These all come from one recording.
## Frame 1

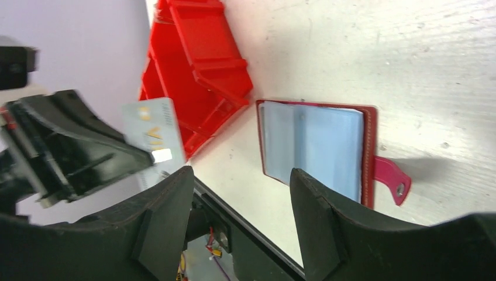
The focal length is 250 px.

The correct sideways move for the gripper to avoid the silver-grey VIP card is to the right.
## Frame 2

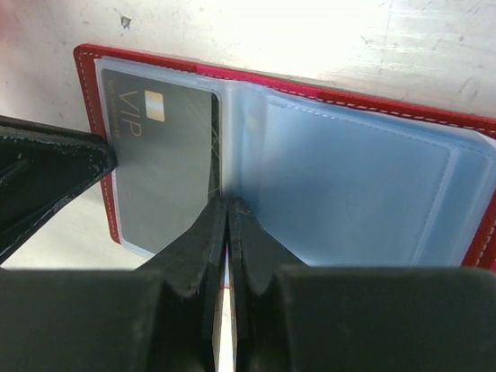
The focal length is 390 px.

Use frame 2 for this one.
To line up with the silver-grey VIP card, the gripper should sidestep left.
